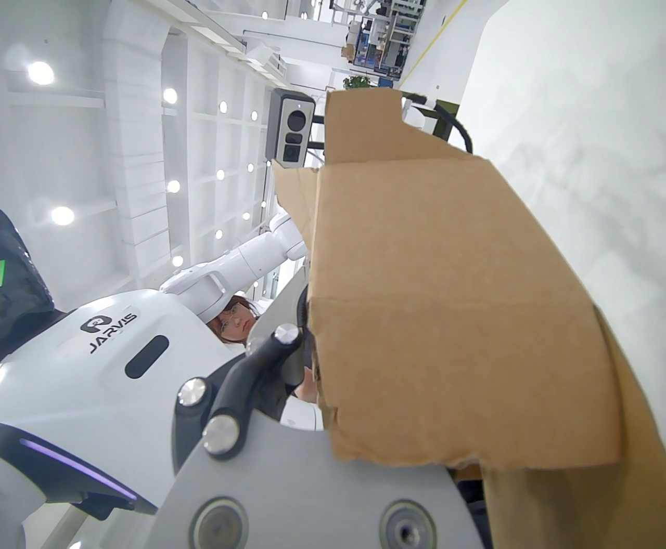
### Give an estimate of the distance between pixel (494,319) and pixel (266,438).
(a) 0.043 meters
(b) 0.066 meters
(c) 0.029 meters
b

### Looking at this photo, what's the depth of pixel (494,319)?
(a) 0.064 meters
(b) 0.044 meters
a

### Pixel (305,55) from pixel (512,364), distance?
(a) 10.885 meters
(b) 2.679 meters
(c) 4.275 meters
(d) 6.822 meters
d

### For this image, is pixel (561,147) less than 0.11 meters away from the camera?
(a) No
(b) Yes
a

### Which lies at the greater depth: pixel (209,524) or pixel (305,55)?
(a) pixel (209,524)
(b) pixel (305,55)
b

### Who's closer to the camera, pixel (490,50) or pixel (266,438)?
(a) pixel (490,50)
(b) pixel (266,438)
b

